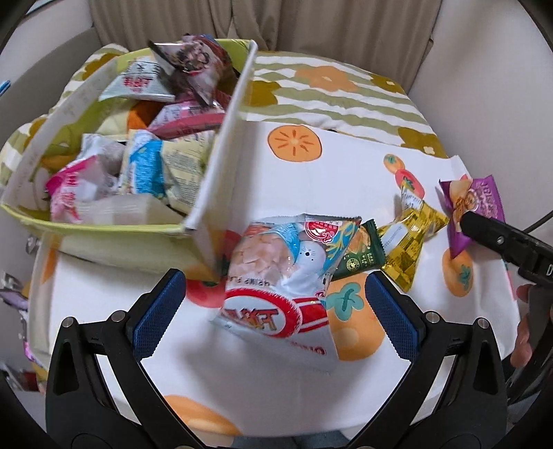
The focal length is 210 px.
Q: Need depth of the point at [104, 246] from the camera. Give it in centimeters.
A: 11.4 centimeters.
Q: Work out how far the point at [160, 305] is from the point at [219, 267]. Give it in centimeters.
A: 10.7 centimeters.
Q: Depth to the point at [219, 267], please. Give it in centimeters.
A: 18.1 centimeters.
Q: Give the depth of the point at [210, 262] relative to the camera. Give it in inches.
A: 5.8 inches.
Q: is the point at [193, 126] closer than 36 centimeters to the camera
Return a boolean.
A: True
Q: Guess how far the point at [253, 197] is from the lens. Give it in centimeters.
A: 23.3 centimeters.
